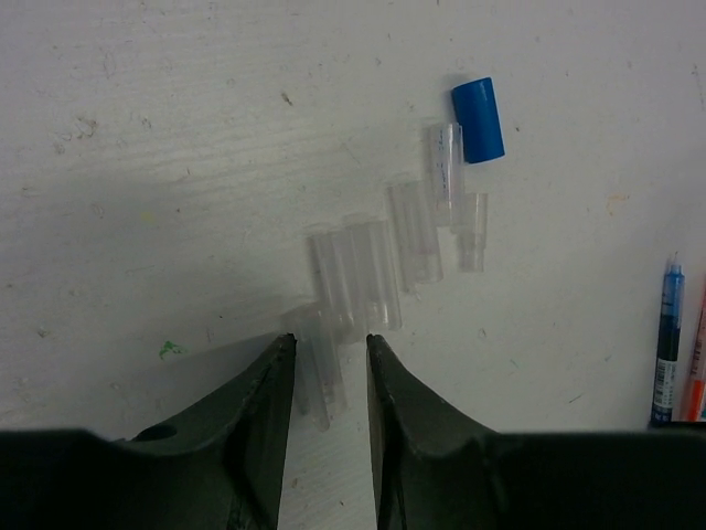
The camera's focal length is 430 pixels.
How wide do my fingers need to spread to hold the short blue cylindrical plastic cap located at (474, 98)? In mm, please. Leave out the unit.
15
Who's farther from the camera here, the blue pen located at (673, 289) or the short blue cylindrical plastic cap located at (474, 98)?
blue pen
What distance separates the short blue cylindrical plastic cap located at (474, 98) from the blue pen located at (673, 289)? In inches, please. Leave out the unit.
7.5
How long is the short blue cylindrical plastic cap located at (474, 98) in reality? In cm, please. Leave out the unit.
3.1
